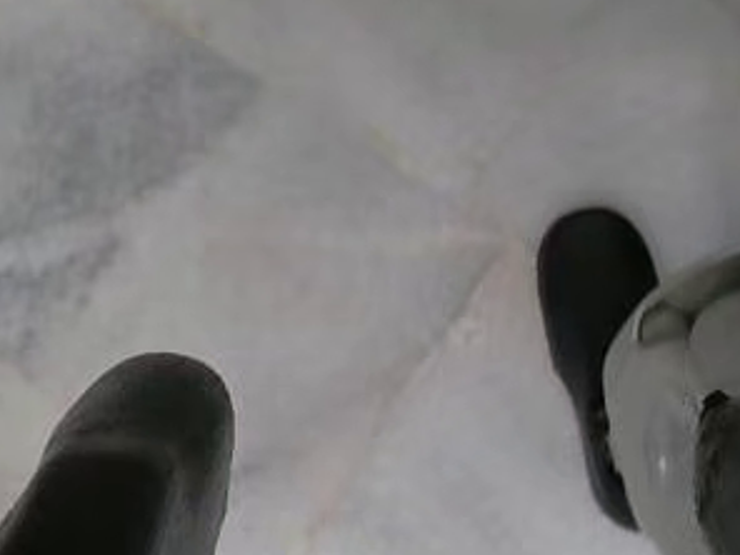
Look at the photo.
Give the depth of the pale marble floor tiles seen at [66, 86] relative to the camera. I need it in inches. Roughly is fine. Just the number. 26
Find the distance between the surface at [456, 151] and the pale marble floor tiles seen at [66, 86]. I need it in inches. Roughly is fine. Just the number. 10
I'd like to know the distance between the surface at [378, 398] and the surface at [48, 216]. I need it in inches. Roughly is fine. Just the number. 10
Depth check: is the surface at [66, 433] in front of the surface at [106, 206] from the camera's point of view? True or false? True.
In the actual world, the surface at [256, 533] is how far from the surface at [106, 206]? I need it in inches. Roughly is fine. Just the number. 9
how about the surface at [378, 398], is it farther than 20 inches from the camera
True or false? True.
